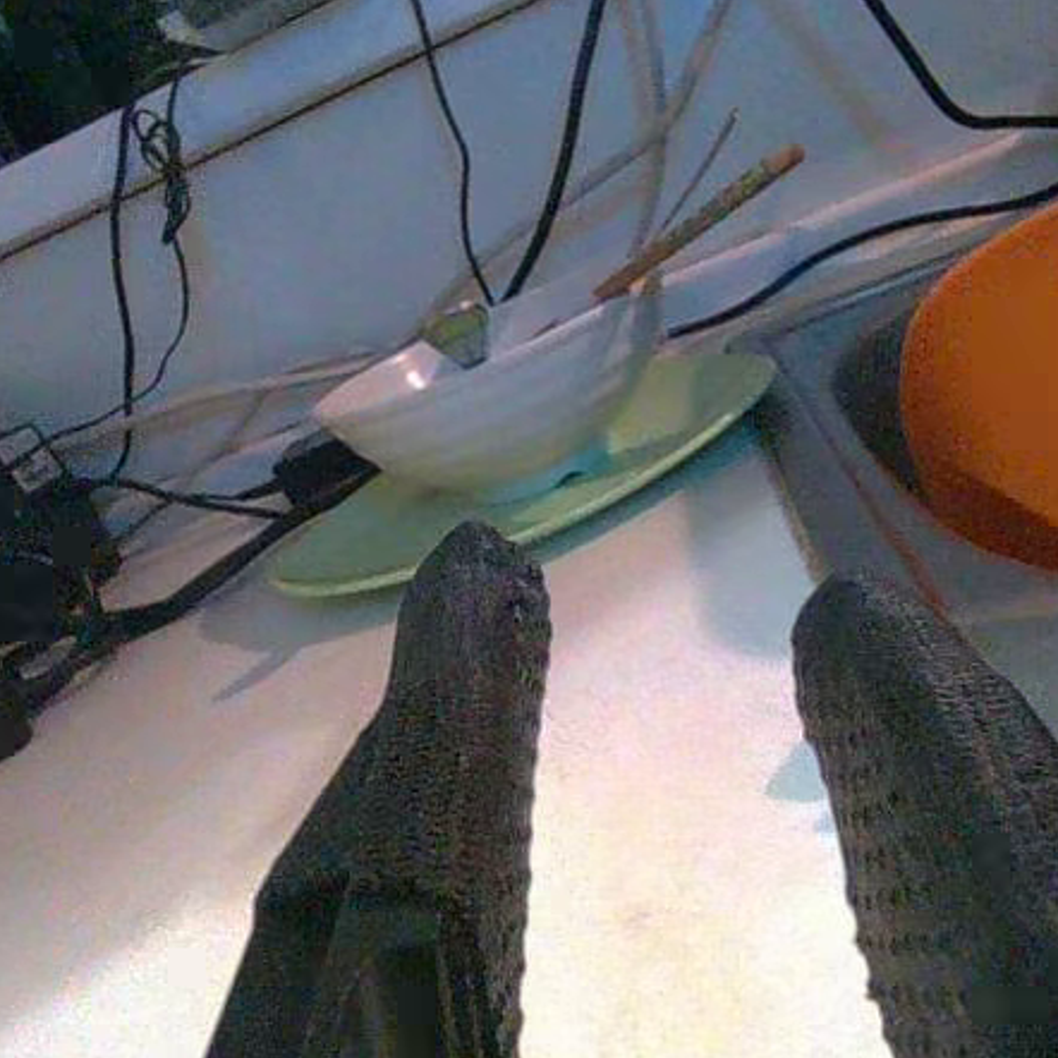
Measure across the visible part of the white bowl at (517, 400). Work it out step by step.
Real size ~ 11.9 cm
Endpoints: (377, 464), (656, 337)
Size in the image = sqrt((656 - 377)**2 + (464 - 337)**2) = 307 px
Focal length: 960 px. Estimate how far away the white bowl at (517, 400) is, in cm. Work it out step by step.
Distance = focal length * real size / size in the image = 960 * 11.9 / 307 = 37.2 cm
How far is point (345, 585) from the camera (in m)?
0.364
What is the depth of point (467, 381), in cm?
33.5
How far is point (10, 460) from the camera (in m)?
0.547
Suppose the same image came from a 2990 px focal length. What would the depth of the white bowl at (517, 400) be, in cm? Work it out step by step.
Distance = focal length * real size / size in the image = 2990 * 11.9 / 307 = 115.9 cm
